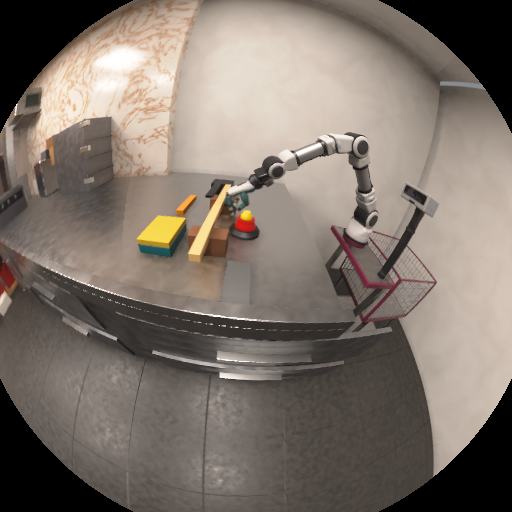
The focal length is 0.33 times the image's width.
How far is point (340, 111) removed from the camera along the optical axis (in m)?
0.961

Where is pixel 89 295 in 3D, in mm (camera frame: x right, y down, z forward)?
(-487, 115, 321)

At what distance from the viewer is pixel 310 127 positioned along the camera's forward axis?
109.4 centimetres

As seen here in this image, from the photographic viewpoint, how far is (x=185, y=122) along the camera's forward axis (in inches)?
41.30

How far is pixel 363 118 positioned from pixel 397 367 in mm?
2394

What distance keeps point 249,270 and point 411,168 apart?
84.58 inches

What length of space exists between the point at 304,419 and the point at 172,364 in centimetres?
95.2

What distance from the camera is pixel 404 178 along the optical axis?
1.257 metres

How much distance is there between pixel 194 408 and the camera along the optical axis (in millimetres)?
735

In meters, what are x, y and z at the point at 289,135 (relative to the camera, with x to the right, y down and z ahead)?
(0.277, -0.998, 1.154)

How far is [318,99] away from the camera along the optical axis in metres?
0.918

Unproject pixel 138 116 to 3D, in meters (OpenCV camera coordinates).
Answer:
(-0.974, -1.156, 0.834)

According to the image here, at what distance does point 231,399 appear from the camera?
83.8cm

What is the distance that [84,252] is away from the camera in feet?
1.350

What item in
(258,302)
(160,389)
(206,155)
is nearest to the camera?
(258,302)

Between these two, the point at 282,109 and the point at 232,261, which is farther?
the point at 282,109

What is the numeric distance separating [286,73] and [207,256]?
1530mm

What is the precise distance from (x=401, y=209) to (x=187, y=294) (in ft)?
7.657

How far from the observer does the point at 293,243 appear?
65.8 cm

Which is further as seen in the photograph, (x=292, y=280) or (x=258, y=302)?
(x=292, y=280)

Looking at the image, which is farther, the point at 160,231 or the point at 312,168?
the point at 312,168

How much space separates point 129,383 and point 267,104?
232.7 cm

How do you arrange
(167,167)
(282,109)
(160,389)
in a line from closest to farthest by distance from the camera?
(160,389) < (282,109) < (167,167)
